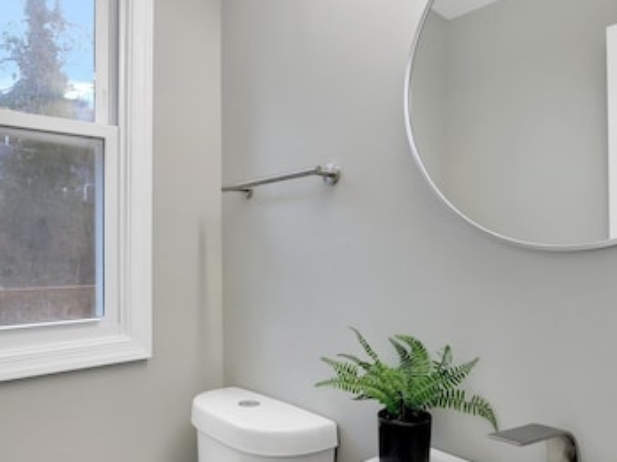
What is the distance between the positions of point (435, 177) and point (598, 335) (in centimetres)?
40

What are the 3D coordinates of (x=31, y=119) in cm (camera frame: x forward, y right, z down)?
(131, -72, -29)

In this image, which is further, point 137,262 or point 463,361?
point 137,262

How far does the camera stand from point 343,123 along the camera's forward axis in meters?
1.22

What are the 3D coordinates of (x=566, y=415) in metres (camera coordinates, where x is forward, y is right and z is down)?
(0.80, 0.42, 0.30)

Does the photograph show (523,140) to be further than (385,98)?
No

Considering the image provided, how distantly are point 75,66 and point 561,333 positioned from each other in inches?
54.5

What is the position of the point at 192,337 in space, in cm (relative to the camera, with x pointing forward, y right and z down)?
(154, -36, 34)

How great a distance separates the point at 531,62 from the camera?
2.89ft

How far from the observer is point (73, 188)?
139 centimetres

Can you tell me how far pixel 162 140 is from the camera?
1512 millimetres

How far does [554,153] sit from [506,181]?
3.5 inches

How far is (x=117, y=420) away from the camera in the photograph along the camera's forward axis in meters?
1.38

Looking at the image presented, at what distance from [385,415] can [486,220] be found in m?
0.42

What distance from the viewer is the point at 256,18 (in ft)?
4.97

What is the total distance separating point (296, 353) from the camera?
132 cm

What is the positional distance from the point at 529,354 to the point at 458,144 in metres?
0.41

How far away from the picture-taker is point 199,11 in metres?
1.62

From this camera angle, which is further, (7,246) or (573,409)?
(7,246)

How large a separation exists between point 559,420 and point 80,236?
1.24m

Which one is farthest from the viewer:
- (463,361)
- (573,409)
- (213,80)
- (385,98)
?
(213,80)

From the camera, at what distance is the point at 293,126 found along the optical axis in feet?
4.48

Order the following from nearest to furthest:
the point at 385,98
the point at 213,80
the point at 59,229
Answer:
the point at 385,98 < the point at 59,229 < the point at 213,80
